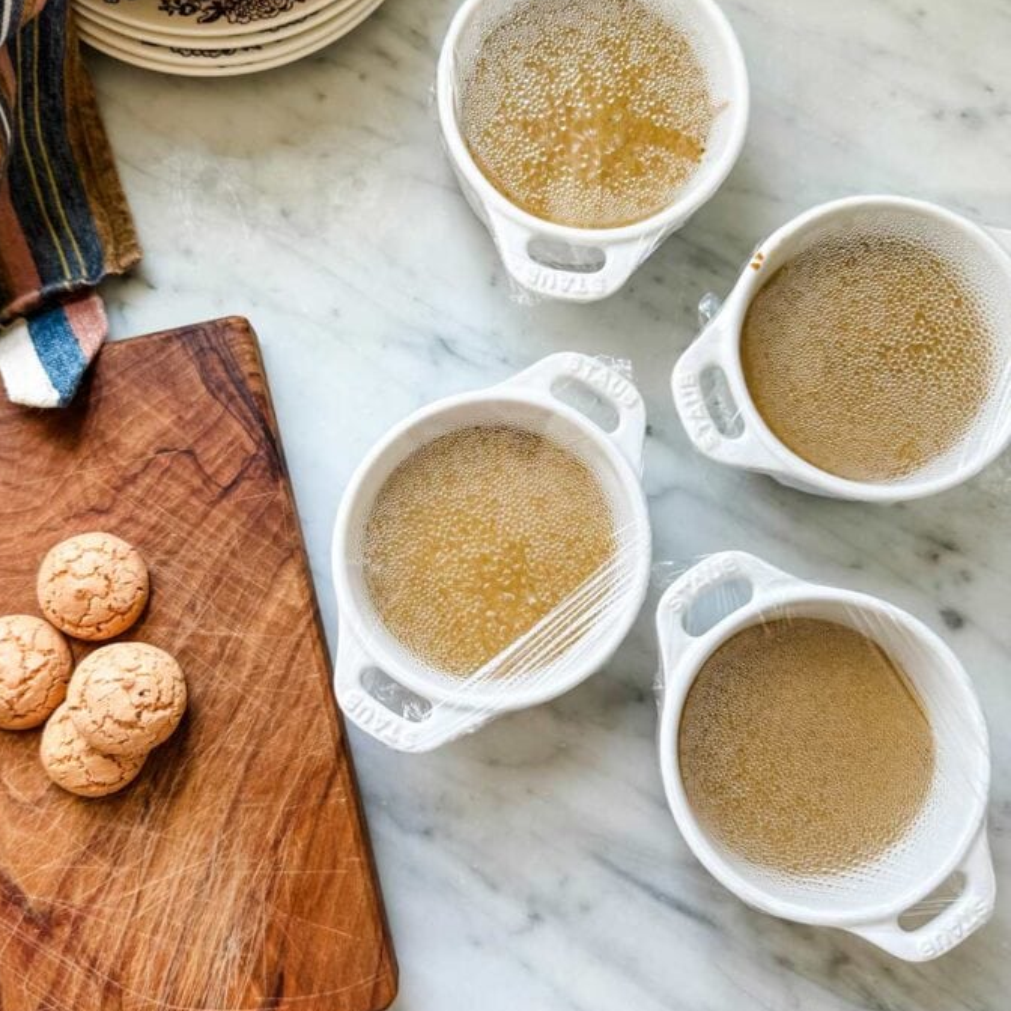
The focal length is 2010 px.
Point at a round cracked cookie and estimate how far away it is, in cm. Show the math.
Position in the image: (127, 698)
Edges: (75, 725), (181, 670)
Span in the image = sqrt((181 - 75)**2 + (725 - 670)**2) = 119 px
True span ~ 4.0 cm
Distance = focal length * true span / span in the image = 2010 * 4.0 / 119 = 67.6 cm
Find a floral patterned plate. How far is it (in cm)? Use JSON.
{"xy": [282, 29], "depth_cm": 70.4}
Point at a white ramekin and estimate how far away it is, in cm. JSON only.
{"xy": [725, 66], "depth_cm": 67.9}
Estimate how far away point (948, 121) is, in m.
0.727
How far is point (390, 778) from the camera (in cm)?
72.3
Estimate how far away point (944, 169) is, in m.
0.727
